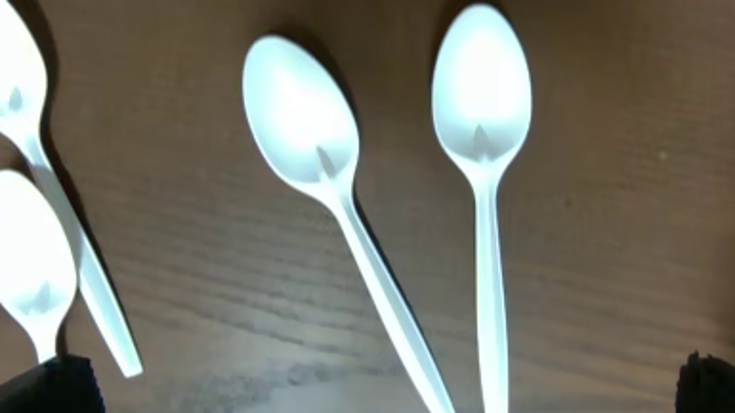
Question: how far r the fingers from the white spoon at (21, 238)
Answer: My estimate: 19.6 cm.

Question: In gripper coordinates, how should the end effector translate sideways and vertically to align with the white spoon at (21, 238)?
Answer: Go 13.7 cm left and 5.4 cm down.

